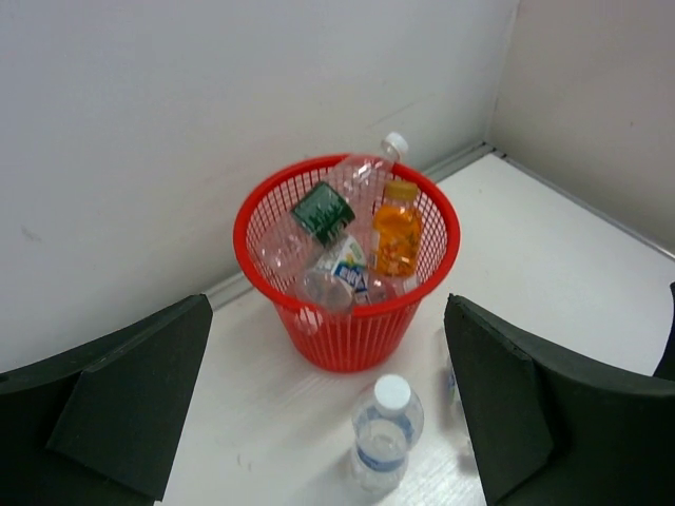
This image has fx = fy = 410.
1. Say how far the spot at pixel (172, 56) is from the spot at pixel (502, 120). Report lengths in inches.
29.2 inches
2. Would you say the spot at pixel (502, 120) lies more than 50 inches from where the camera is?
No
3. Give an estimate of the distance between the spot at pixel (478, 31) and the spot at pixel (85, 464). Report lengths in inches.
34.3 inches
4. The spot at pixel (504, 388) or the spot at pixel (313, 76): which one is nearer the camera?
The spot at pixel (504, 388)
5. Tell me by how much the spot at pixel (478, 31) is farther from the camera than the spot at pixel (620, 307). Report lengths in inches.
4.5 inches
